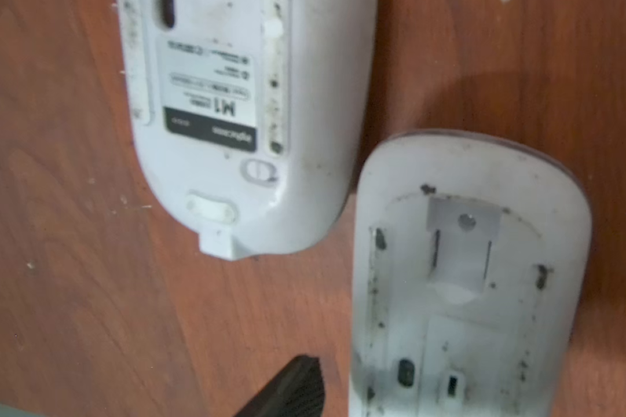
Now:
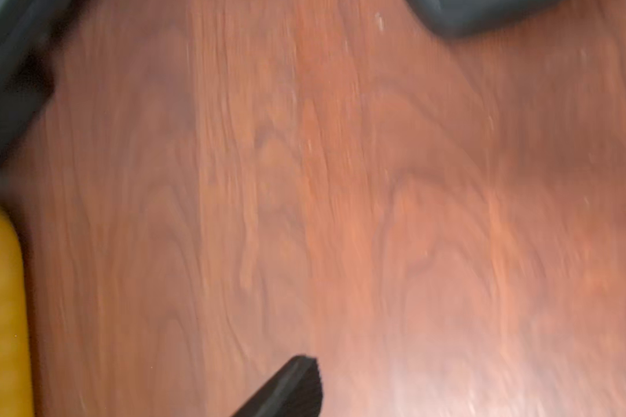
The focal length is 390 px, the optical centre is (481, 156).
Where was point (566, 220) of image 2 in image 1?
out of view
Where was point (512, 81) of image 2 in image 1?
out of view
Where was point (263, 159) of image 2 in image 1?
out of view
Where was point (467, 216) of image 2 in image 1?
out of view
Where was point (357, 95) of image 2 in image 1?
out of view
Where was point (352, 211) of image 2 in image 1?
out of view
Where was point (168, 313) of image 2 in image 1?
out of view
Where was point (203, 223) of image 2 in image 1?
out of view
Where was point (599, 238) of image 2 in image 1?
out of view
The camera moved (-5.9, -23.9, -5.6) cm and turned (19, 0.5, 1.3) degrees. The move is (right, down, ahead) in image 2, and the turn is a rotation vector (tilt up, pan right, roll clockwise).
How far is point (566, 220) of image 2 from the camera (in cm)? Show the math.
Same point in image 1: out of view, so can't triangulate
Estimated depth ≈ 15.9 cm
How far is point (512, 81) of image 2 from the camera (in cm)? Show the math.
Same point in image 1: out of view, so can't triangulate
Estimated depth ≈ 16.3 cm
